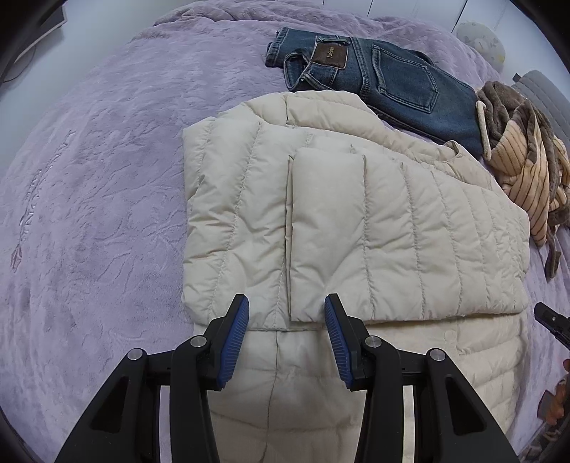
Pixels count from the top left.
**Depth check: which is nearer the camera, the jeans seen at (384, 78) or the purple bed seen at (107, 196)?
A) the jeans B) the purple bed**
B

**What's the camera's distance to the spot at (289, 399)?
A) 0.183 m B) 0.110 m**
B

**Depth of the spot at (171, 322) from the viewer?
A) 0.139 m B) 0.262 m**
A

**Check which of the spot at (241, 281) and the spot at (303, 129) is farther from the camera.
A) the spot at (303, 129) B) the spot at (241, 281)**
A

